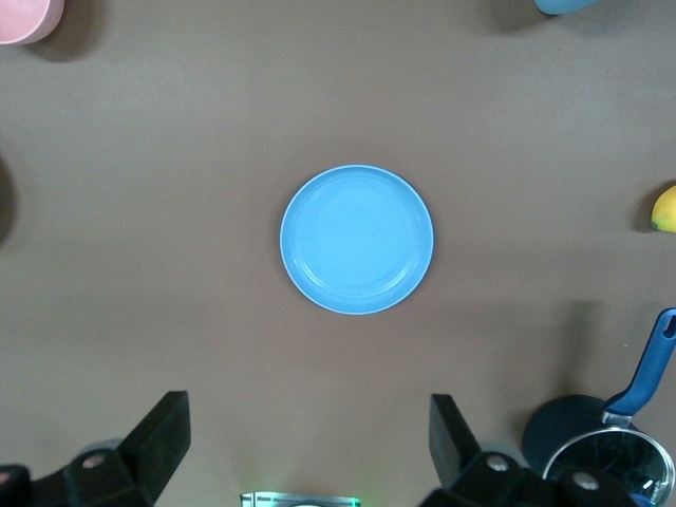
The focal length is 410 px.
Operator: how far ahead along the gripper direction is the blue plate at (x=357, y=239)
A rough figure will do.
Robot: about 39 cm
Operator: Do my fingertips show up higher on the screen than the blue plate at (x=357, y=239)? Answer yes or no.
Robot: no
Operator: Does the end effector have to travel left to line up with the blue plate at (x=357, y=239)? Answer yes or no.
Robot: no
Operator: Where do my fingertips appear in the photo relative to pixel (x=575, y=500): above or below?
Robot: above
